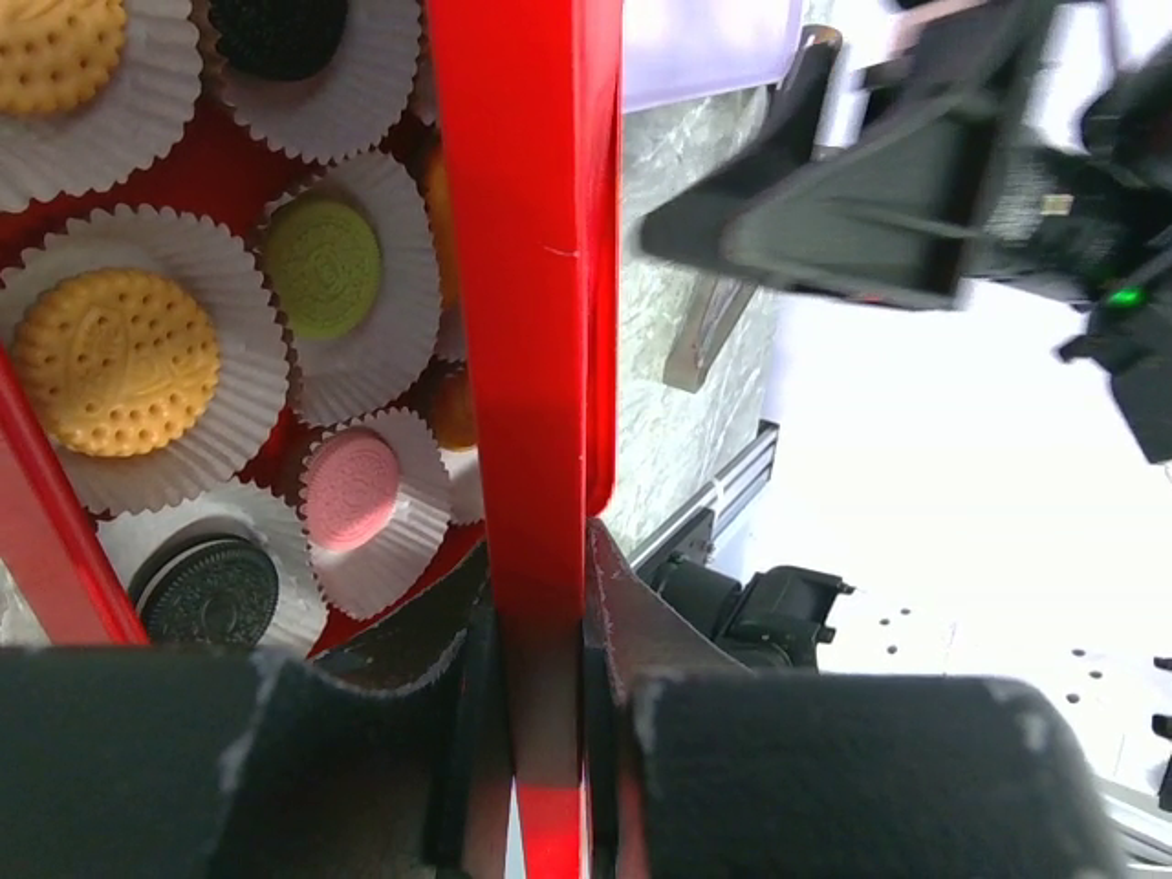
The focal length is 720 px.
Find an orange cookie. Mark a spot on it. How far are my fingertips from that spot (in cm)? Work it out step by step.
Where the fingertips would meet: pixel (554, 529), depth ≈ 14.9 cm
Orange cookie: pixel (116, 352), depth ≈ 17.5 cm
Forward = object depth − fingertip depth = 17.5 − 14.9 = 2.6 cm
Right of the fingertips ≈ -10.9 cm
Down from the fingertips ≈ -4.0 cm
Total distance = √(forward² + right² + down²) = √(2.6² + (-10.9)² + (-4.0)²) = 11.9 cm
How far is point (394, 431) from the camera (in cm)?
25.2
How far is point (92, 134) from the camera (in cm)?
16.5
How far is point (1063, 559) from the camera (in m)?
0.684
